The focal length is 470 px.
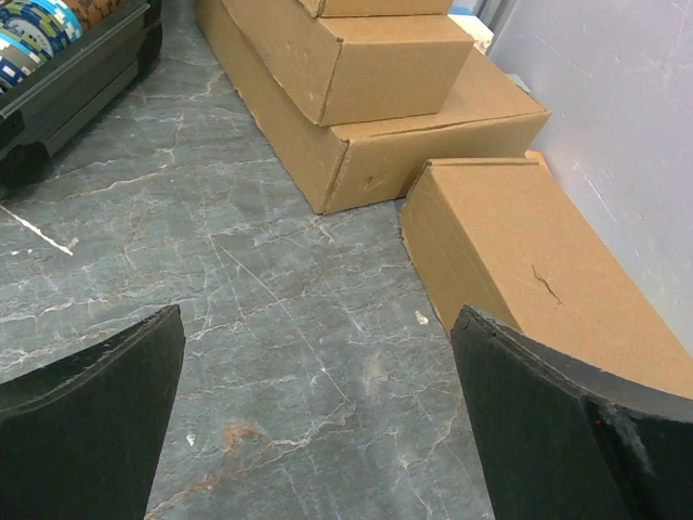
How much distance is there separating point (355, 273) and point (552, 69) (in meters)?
0.317

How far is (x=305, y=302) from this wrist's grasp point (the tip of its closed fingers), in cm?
11.8

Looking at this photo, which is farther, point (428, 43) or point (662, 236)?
point (662, 236)

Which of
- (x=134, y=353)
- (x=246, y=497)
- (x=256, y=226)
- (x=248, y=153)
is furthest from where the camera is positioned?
(x=248, y=153)

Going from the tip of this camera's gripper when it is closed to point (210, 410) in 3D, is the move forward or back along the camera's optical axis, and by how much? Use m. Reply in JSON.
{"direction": "forward", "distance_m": 0.066}

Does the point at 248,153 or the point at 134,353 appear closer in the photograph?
the point at 134,353

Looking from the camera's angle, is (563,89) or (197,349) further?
(563,89)

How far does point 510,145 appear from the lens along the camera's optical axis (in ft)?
1.171

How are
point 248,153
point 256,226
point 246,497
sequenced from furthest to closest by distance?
point 248,153, point 256,226, point 246,497

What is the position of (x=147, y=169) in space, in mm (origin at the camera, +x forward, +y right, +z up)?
(298, -130, 59)

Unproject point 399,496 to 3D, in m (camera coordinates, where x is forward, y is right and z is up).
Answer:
(0.214, 0.024, -0.108)

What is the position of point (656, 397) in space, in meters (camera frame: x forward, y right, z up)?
(0.081, 0.052, -0.023)

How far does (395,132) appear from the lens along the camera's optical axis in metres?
0.286

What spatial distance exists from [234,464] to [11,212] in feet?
0.615

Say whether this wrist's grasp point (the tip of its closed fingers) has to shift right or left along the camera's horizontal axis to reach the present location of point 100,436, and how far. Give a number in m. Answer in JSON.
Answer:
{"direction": "left", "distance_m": 0.039}

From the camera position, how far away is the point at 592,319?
24.3 centimetres

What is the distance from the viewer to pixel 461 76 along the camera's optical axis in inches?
13.88

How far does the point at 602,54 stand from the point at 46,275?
44.2 centimetres

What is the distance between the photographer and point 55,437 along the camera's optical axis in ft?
0.244

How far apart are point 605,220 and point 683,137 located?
0.082 meters

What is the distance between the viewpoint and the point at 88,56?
273 mm

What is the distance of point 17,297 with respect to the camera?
0.733 ft

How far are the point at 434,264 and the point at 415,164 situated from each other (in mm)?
72

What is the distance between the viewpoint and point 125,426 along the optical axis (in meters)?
0.101

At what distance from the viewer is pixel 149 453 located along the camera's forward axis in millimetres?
116

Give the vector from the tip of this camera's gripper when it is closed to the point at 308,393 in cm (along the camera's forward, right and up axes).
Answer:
(8.4, -1.0, -5.0)

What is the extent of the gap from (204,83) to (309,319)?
22.6cm
